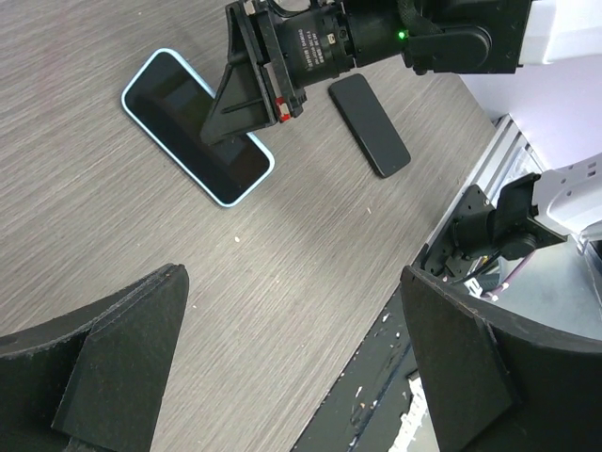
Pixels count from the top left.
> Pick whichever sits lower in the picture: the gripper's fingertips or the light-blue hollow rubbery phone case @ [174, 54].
The gripper's fingertips
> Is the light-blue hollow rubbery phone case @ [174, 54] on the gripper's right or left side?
Left
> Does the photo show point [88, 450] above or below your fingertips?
Below
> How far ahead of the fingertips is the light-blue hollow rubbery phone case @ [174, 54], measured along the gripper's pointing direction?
294 mm
